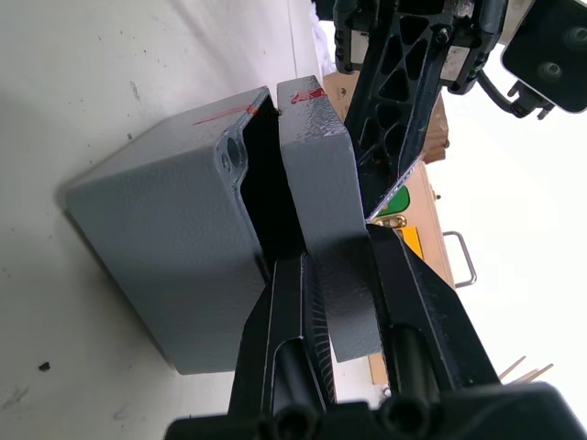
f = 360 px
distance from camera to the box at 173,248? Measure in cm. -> Approx. 9.3 cm.
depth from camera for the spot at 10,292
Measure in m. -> Approx. 0.074 m.
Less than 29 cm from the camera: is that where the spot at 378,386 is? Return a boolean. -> False
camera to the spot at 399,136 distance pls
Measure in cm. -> Approx. 11.1 cm.
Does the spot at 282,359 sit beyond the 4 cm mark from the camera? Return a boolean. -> True
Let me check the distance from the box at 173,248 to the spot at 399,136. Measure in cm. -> Approx. 7.5 cm.
